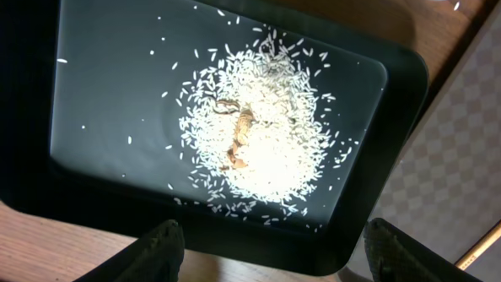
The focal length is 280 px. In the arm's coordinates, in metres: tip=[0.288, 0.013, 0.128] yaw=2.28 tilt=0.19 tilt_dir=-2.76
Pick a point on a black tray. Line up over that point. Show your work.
Black tray: at (68, 162)
Where the gripper would land: (261, 134)
Offset right in the image ≈ -0.160 m
Offset up in the image ≈ -0.026 m
Image right, in the arm's axes = (cos(yaw), sin(yaw)) = (cos(2.28), sin(2.28)) = (-0.651, 0.759)
Image up, in the arm's axes = (-sin(yaw), cos(yaw)) = (-0.759, -0.651)
Move = offset right × image right + offset up × image up = -0.160 × (-0.651, 0.759) + (-0.026) × (-0.759, -0.651) = (0.124, -0.105) m
New position = tip + move = (0.288, 0.013) + (0.124, -0.105) = (0.412, -0.092) m
Length of the move = √(0.124² + (-0.105)²) = 0.162 m
Already lined up (within 0.02 m)? 0.162 ≥ 0.02, so no
